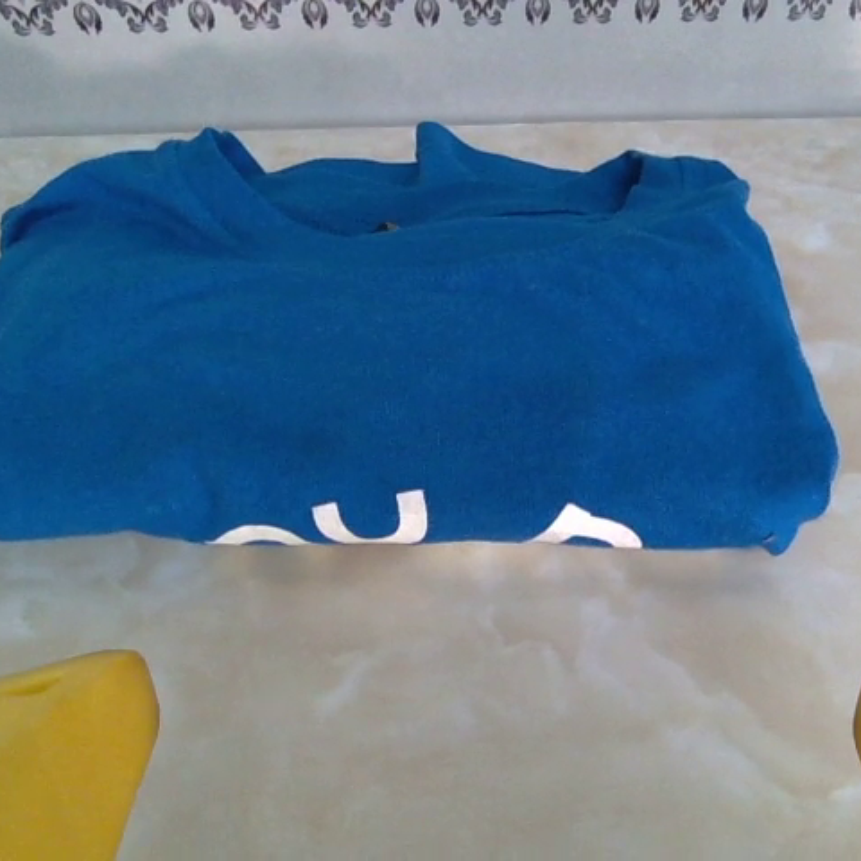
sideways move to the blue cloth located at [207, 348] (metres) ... left 0.081
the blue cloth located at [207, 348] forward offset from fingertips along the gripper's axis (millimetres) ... 112
